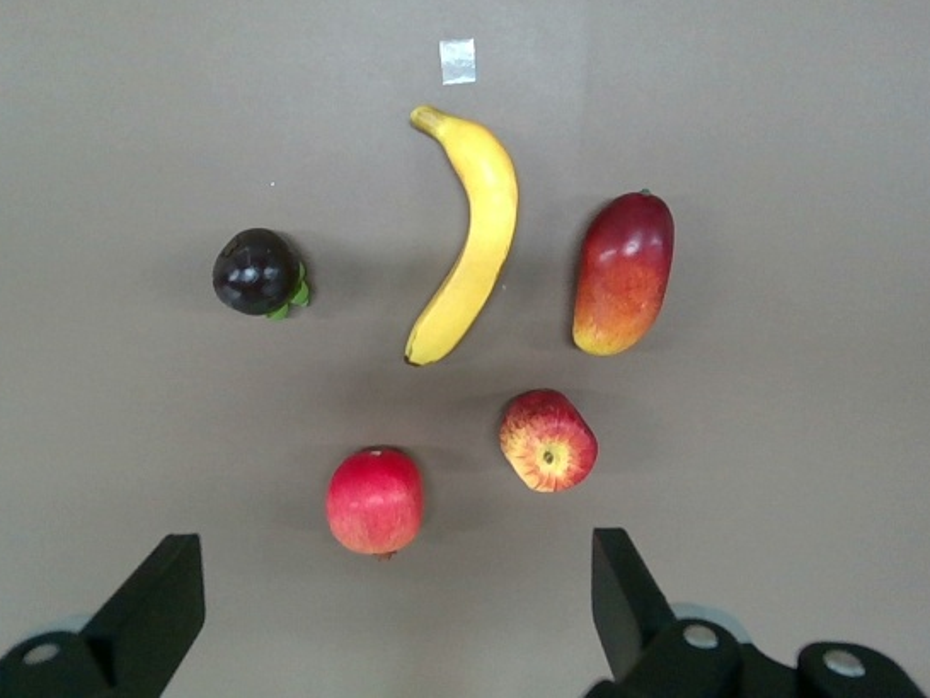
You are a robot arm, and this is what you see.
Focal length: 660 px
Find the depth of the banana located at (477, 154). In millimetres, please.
455

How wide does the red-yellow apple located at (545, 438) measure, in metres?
0.060

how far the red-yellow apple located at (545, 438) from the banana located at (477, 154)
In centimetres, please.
20.6

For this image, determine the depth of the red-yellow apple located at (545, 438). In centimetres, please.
47.2

